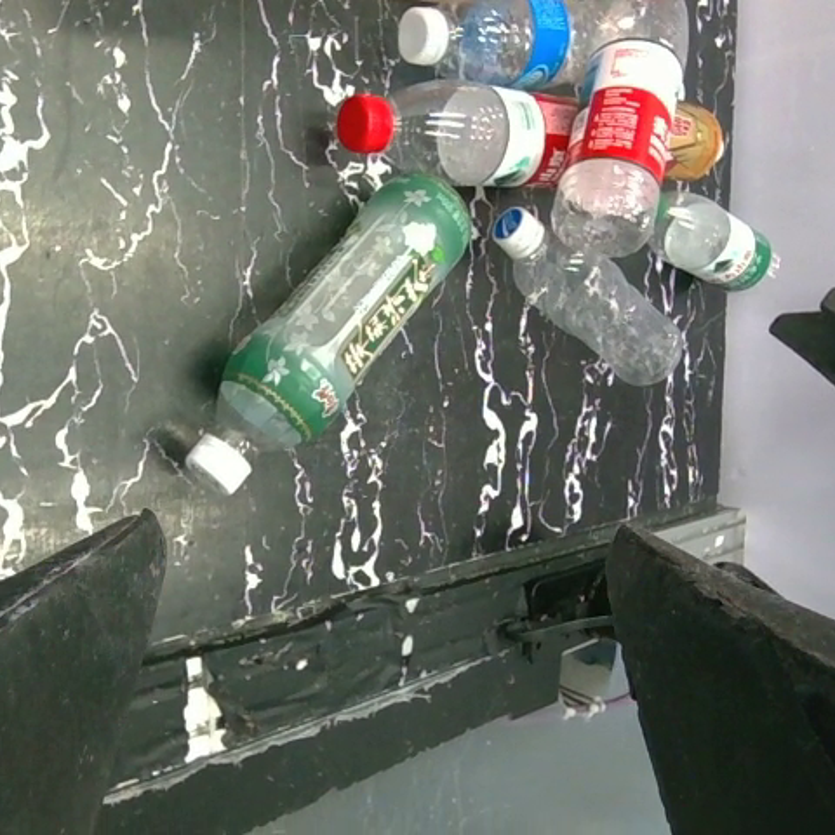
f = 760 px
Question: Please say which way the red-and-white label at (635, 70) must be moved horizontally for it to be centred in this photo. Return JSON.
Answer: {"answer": "left"}

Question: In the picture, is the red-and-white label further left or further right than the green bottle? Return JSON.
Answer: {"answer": "right"}

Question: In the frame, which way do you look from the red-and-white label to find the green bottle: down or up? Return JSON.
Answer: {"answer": "down"}

